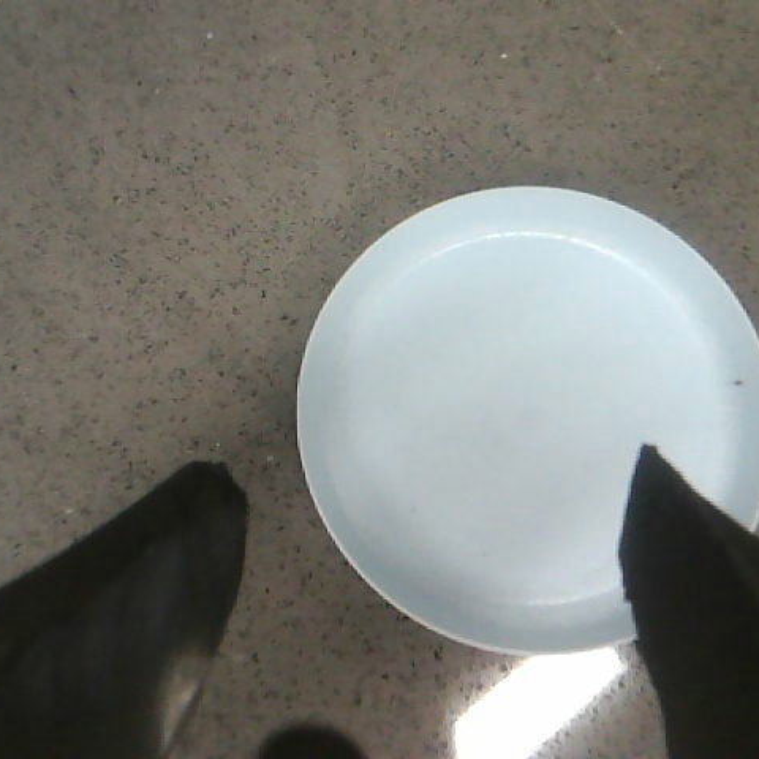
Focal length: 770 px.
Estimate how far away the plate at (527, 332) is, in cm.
30.3
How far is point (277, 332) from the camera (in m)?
0.32
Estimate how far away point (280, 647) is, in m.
0.29
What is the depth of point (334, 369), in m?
0.31
